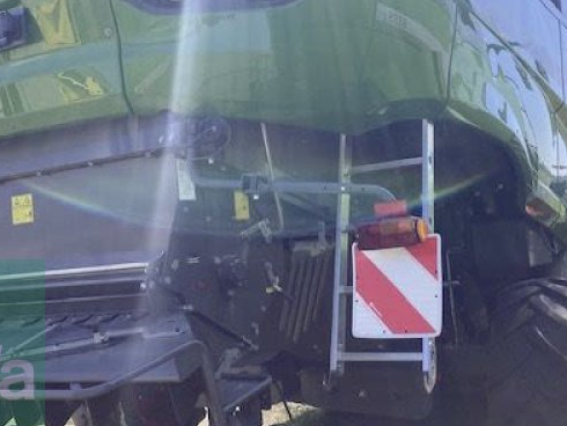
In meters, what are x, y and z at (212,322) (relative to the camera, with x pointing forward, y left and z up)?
(2.78, 0.25, -0.38)

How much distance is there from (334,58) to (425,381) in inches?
47.8

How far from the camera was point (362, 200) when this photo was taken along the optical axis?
3266mm

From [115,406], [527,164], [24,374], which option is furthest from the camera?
[527,164]

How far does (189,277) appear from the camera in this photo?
109 inches

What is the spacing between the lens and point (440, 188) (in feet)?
12.3

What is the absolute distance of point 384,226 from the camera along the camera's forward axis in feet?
9.24

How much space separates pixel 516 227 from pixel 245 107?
1813 millimetres

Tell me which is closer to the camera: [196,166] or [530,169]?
[196,166]

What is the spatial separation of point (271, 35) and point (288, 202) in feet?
2.20

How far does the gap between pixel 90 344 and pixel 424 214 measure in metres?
1.26

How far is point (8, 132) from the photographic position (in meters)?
3.21

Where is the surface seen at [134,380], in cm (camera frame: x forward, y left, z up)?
(231, 43, -48)

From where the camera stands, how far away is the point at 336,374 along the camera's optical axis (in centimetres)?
300

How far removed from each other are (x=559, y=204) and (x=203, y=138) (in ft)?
8.04

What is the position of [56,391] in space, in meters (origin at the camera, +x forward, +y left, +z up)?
(2.31, 0.66, -0.52)

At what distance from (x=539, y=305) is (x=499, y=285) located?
82 centimetres

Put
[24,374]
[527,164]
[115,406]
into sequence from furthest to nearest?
[527,164] → [115,406] → [24,374]

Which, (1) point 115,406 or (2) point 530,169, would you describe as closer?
(1) point 115,406

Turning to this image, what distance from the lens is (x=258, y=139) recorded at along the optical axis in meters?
3.06

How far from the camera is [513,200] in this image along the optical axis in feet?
12.9

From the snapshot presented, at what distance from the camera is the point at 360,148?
11.1ft

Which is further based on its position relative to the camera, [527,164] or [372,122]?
[527,164]
